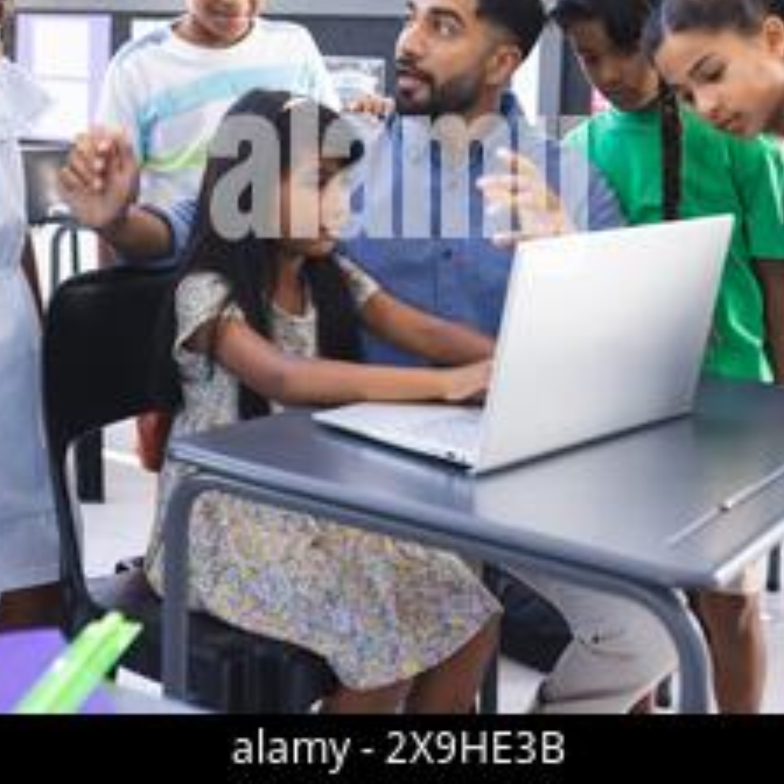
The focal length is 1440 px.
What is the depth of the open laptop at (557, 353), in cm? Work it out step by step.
Edge pixels: (314, 418), (717, 298)
Actual size ≈ 36.0 cm
Apparent size = √((717 - 314)² + (418 - 298)²) = 420 px
Distance = focal length · actual size / apparent size = 1440 · 36.0 / 420 = 123.4 cm
